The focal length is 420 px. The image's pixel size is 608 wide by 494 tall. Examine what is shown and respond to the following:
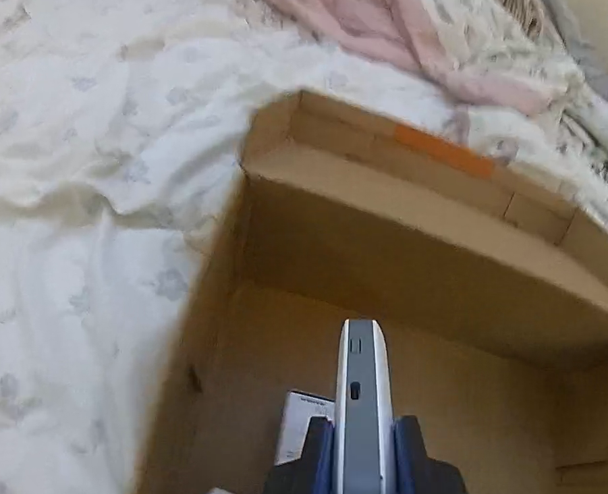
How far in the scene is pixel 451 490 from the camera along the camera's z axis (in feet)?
0.251

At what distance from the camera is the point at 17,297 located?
0.237 metres

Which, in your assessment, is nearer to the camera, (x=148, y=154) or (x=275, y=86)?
(x=148, y=154)

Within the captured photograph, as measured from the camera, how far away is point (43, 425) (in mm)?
196

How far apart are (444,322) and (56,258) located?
0.890 ft

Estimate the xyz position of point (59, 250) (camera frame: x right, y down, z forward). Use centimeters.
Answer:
(-17.6, -0.5, 26.3)

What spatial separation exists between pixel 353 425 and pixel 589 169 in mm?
491

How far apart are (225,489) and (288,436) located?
54 millimetres

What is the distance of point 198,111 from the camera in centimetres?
35.4

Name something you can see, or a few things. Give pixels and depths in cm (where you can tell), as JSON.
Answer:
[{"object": "small white carton", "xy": [304, 426]}, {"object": "open cardboard box", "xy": [429, 264], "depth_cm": 21.2}]

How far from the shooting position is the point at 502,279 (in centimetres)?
20.5

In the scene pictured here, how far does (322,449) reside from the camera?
9.8 cm

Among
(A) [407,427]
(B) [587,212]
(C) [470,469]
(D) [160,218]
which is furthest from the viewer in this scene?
(B) [587,212]

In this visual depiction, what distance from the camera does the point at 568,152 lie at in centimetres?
43.6

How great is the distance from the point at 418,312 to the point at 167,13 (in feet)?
1.487

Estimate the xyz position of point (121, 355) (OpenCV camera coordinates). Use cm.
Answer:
(-10.9, 5.8, 22.2)

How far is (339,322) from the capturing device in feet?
0.887

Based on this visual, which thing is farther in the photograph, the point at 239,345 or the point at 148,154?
the point at 148,154
